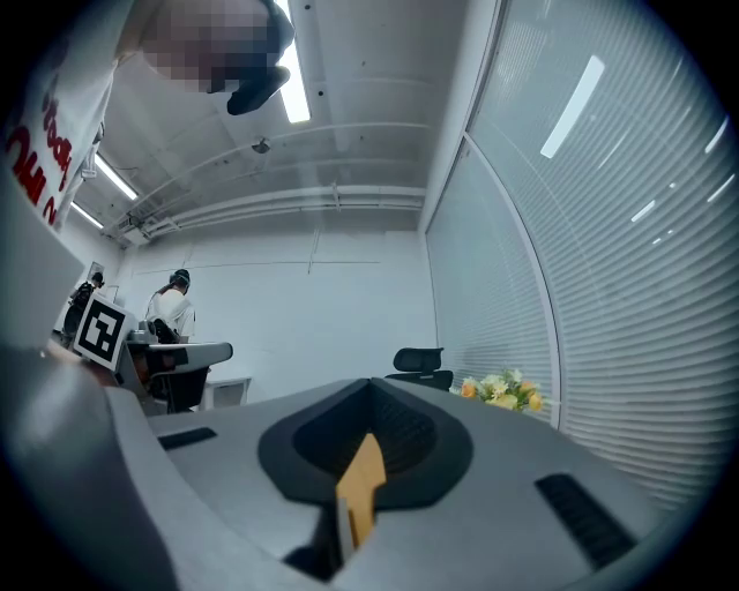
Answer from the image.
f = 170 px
Of pixel <299, 373> and pixel <225, 261>, the one farther from the camera is pixel <225, 261>.
Of pixel <340, 282> and pixel <320, 219>, the one farther from the camera is pixel <320, 219>.
From the lens, pixel <341, 216> is about 232cm away.
The depth of pixel <263, 170> is 187cm.
The picture puts pixel <409, 143> at a depth of 191cm.
